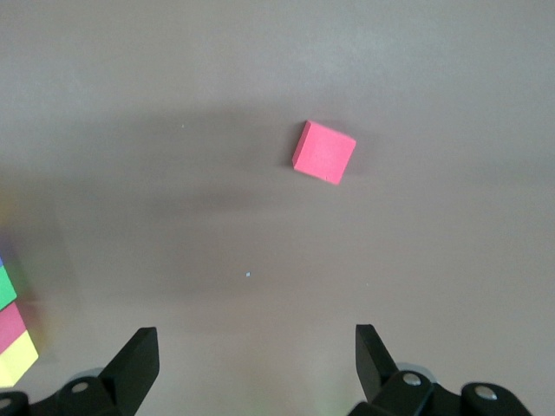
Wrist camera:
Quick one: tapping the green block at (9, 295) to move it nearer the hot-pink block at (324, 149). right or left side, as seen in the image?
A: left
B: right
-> A
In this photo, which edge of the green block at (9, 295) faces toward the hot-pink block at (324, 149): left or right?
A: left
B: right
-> B
